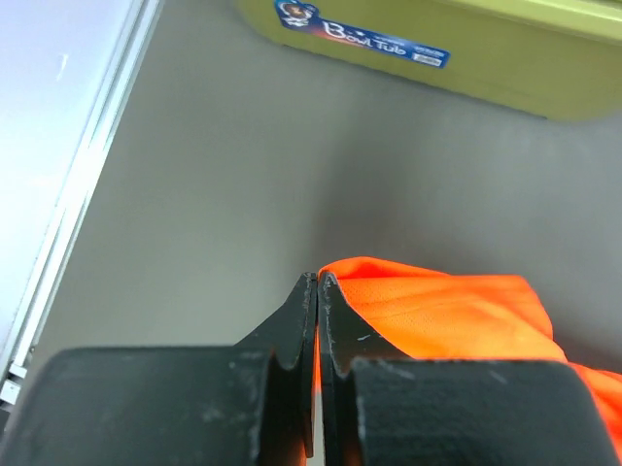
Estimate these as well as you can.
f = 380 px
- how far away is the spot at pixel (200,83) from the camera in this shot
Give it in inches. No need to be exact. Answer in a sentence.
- Measured from the camera, the spot at pixel (200,83) is 14 in away.
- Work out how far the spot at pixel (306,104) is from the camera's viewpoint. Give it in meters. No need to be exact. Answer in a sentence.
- From the viewpoint of this photo, the spot at pixel (306,104) is 0.34 m away.
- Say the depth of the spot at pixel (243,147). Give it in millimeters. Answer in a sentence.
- Seen from the camera, the spot at pixel (243,147) lies at a depth of 348 mm.
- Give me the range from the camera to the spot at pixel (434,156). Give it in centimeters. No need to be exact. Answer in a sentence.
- The camera sees the spot at pixel (434,156) at a depth of 33 cm.
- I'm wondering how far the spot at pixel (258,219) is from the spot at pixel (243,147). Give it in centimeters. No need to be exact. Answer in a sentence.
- Measured in 3D, the distance from the spot at pixel (243,147) to the spot at pixel (258,219) is 7 cm.
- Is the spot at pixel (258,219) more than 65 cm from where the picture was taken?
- no
